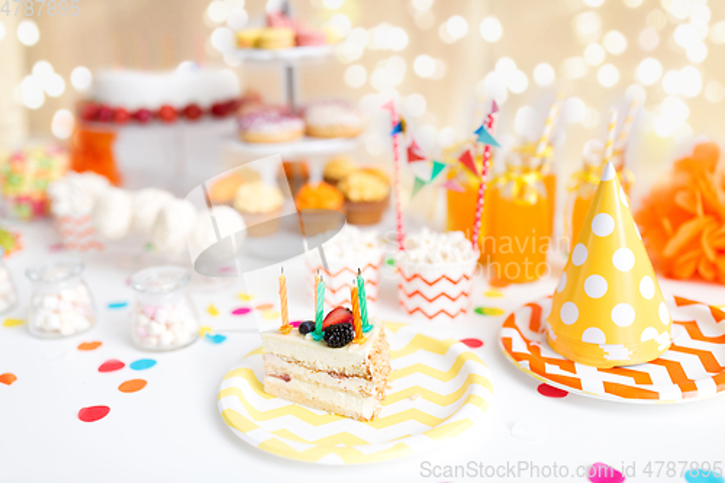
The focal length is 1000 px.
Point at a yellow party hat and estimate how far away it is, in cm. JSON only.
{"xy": [609, 290], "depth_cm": 83.4}
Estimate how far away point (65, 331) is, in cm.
96.5
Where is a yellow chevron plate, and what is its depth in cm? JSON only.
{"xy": [400, 424], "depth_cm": 80.7}
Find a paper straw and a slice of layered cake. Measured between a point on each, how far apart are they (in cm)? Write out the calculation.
Paper straw: at (398, 179), depth ≈ 107.8 cm
Slice of layered cake: at (329, 366), depth ≈ 81.8 cm
Difference in the image plane ≈ 18.1 cm
Depth difference = 107.8 - 81.8 = 26.0 cm
Straight-line distance = √(difference in the image plane² + depth difference²) = √(18.1² + 26.0²) = 31.7 cm
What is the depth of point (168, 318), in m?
0.931
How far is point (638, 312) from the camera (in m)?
0.837
